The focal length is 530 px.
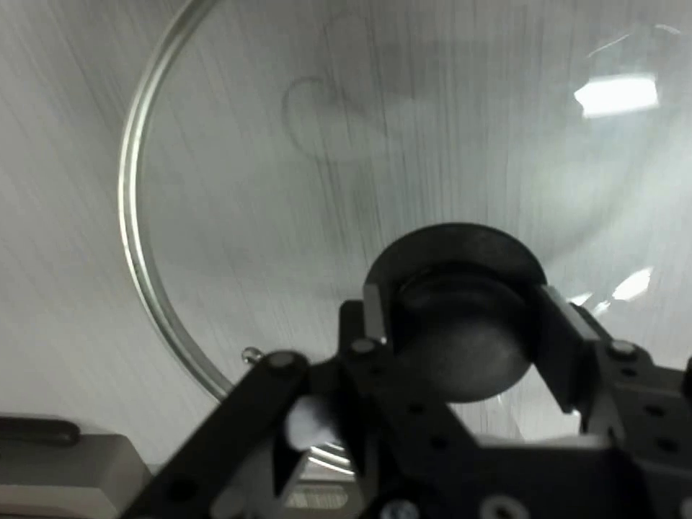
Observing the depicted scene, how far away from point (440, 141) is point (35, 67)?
193mm

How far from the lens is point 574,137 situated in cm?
23.6

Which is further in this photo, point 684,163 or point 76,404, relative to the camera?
point 76,404

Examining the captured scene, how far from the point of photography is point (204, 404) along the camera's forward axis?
0.400 m

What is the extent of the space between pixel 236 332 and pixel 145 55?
17.6 cm

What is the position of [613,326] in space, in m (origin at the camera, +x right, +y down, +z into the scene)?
(0.154, 0.038, 0.301)

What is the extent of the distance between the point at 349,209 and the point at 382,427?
0.615 ft

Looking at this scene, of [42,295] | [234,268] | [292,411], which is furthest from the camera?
[42,295]

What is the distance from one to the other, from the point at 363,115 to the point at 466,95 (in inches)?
1.85

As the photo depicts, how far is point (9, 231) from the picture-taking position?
31.9cm

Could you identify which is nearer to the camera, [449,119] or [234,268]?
[449,119]

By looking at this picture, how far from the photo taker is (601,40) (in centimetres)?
21.0

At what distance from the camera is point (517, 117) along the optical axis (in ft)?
0.768

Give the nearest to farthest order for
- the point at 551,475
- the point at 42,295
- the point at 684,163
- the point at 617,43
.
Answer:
the point at 551,475 → the point at 617,43 → the point at 684,163 → the point at 42,295

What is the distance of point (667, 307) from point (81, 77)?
32.4cm

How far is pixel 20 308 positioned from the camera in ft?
1.180

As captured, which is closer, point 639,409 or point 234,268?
point 639,409

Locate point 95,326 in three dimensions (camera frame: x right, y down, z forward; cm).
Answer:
(-16.9, 4.5, 36.2)

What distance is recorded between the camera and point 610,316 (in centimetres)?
29.7

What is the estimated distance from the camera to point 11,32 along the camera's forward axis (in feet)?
0.801

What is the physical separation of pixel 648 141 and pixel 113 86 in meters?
0.247

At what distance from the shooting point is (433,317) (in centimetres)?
15.0

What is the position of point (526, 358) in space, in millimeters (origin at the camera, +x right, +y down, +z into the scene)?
(53, 29, 154)
